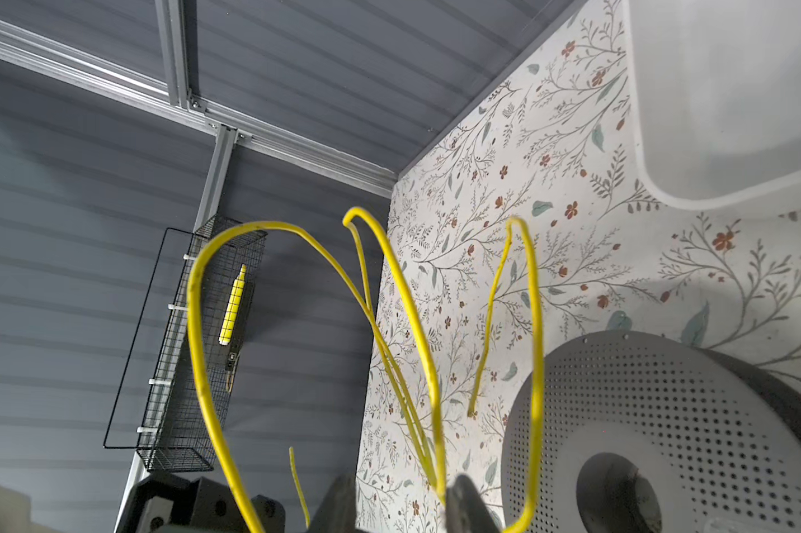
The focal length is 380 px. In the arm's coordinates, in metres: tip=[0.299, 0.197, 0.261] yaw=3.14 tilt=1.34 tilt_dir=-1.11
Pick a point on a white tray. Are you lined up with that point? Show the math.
White tray: at (793, 57)
Going straight down, the gripper lands at: (764, 514)
Gap right in the image ~ 0.103 m
Gap up in the image ~ 0.234 m
Image right, in the arm's axes = (cos(yaw), sin(yaw)) = (cos(3.14), sin(3.14)) = (-1.000, 0.002)
Image up, in the arm's axes = (-sin(yaw), cos(yaw)) = (-0.002, -1.000)
Move = gap right * image right + gap up * image up = 0.103 * (-1.000, 0.002) + 0.234 * (-0.002, -1.000) = (-0.103, -0.234) m
Target = tip + move = (0.299, 0.197) + (-0.103, -0.234) = (0.196, -0.037) m
Distance to move = sqrt((-0.103)**2 + (-0.234)**2) = 0.256 m
Lined up (within 0.02 m)? 0.256 >= 0.02, so no
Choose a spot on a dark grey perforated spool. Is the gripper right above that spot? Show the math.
Dark grey perforated spool: at (644, 399)
Going straight down, the gripper lands at: (764, 514)
Gap right in the image ~ -0.033 m
Gap up in the image ~ 0.057 m
Image right, in the arm's axes = (cos(yaw), sin(yaw)) = (cos(3.14), sin(3.14)) = (-1.000, 0.002)
Image up, in the arm's axes = (-sin(yaw), cos(yaw)) = (-0.002, -1.000)
Move = gap right * image right + gap up * image up = -0.033 * (-1.000, 0.002) + 0.057 * (-0.002, -1.000) = (0.033, -0.057) m
Target = tip + move = (0.299, 0.197) + (0.033, -0.057) = (0.332, 0.140) m
Distance to move = sqrt(0.033**2 + (-0.057)**2) = 0.066 m
Lined up (within 0.02 m)? 0.066 >= 0.02, so no
